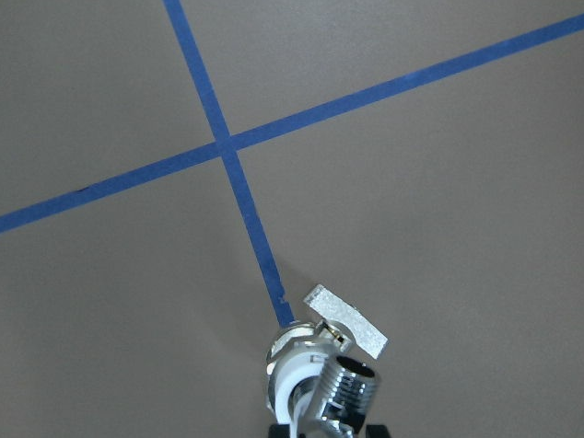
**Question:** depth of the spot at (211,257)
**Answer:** 26.5 cm

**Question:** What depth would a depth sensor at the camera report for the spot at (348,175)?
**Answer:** 26.8 cm

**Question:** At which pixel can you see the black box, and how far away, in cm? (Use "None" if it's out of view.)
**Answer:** None

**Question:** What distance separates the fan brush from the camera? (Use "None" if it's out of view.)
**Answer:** None

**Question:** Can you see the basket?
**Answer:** no

